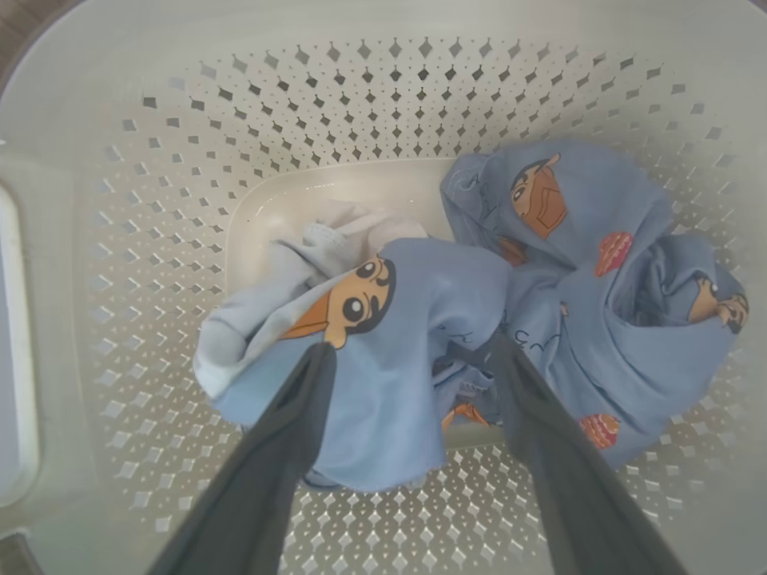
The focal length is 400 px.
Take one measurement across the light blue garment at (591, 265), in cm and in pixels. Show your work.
Physical size ≈ 13.9 cm
Edges: (503, 151), (695, 401)
Size in pixels = √((695 − 503)² + (401 − 151)²) = 315 px
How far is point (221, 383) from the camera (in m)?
0.12
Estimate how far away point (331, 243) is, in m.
0.16
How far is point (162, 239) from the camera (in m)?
0.17
